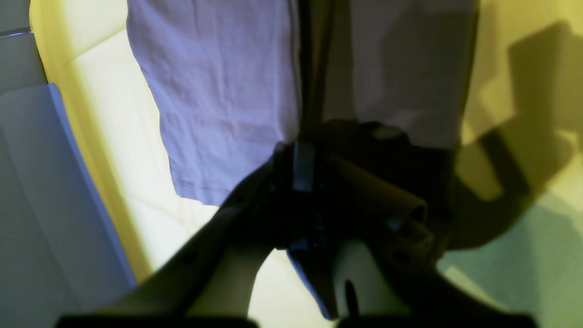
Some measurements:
How far is pixel (577, 69) from where the picture was taken?
=> 91 millimeters.
In terms of distance to the camera, which is greater: pixel (526, 156) or pixel (513, 289)?
=> Pixel (513, 289).
How far off is pixel (66, 169) from whoever took this picture?
=> 454 millimeters.
As seen in the photo, which lies farther from the camera: pixel (63, 152) or pixel (523, 64)?
=> Pixel (63, 152).
distance camera pixel (396, 49)
=> 110 millimeters.
What distance is there between pixel (577, 69) and pixel (523, 64)?
=> 17 millimeters.
